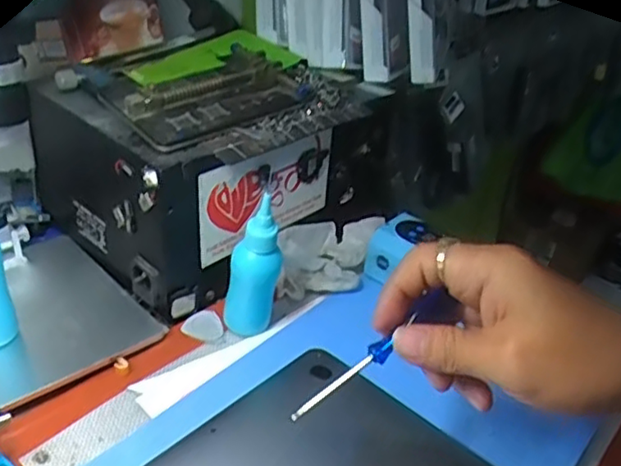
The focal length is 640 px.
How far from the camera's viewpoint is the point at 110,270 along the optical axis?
507 mm

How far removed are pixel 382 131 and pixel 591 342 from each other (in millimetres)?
325

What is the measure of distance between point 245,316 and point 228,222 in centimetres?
6.9

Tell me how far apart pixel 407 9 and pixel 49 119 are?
303mm

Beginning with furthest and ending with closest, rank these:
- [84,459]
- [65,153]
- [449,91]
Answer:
[449,91] → [65,153] → [84,459]

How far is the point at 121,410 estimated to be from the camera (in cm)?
40.6

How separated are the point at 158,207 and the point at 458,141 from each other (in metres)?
0.46

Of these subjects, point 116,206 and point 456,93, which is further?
point 456,93

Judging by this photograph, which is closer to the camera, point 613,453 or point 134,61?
point 613,453

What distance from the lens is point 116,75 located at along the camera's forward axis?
1.582 feet

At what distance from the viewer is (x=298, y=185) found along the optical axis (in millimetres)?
508

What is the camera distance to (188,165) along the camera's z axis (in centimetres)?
41.7

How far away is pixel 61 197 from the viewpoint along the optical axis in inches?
21.22

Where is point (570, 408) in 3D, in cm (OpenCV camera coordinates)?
(12.0, 8.1, 29.6)

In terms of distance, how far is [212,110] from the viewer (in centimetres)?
45.5

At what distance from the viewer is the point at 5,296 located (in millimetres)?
422

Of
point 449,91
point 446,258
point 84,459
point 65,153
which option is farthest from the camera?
point 449,91

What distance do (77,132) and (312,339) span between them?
230 millimetres

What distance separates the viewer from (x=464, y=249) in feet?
1.03

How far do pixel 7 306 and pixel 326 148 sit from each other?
25.6 centimetres

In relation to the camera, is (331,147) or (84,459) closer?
(84,459)

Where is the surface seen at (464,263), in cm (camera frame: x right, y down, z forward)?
(7.4, 1.5, 31.0)

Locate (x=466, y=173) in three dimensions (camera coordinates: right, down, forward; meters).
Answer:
(0.204, -0.078, 0.841)
